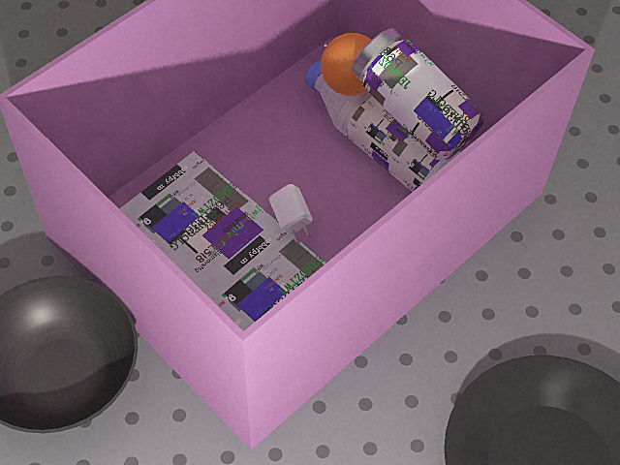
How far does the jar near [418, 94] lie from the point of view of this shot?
97.2 centimetres.
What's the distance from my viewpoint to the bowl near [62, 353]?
99.4 centimetres.
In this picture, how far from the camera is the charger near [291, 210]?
102.6 centimetres.
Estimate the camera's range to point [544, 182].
108.3 centimetres.
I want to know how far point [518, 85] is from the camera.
101.5 centimetres.
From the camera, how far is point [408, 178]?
106.1 centimetres.
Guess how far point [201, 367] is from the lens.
90.5 centimetres.
